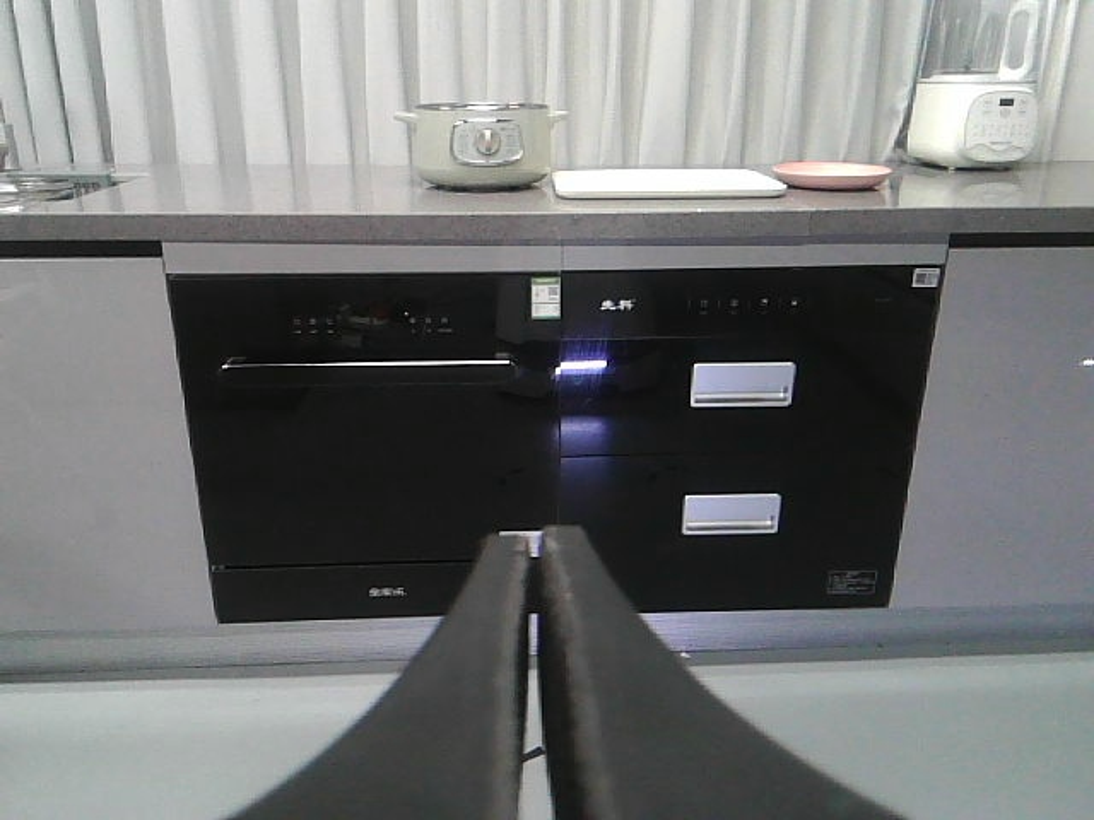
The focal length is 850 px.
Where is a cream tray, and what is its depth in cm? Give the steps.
Pixel: (667, 181)
Edge pixels: (552, 184), (785, 184)
Size in pixels = 785 − 552 = 233 px
Actual size ≈ 38.2 cm
Distance = focal length × actual size / size in pixels = 850 × 38.2 / 233 = 139.4 cm
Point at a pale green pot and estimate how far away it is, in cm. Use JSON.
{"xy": [481, 144], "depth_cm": 138.6}
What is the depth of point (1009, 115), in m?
1.638
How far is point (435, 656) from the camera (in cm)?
8.4
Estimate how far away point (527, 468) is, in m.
1.400
